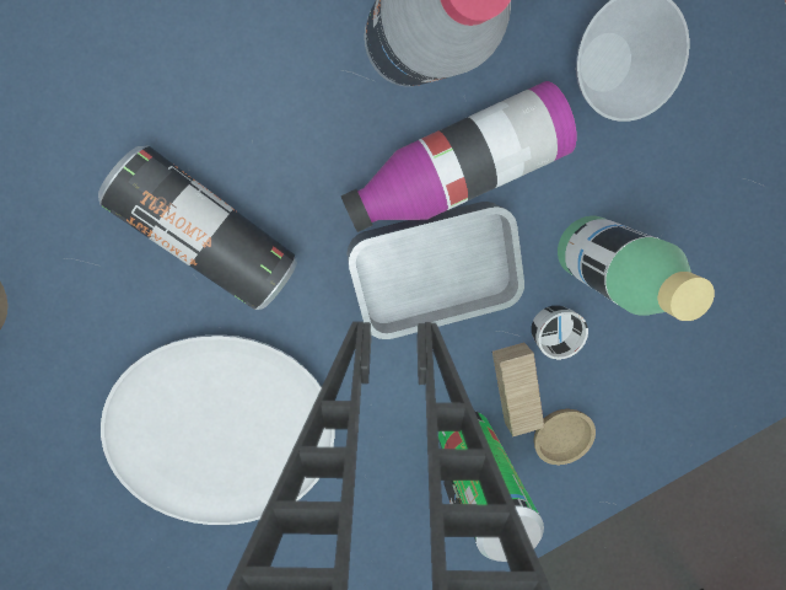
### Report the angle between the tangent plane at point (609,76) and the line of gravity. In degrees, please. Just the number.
90

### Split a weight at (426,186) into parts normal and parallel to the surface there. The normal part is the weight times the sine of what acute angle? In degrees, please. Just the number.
89

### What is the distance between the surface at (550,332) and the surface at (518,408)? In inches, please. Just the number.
3

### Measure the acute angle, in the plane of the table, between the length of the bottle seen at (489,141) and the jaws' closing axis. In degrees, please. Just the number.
24

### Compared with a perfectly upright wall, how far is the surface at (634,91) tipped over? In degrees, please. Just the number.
31

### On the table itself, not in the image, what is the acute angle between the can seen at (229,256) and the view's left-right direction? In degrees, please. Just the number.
41

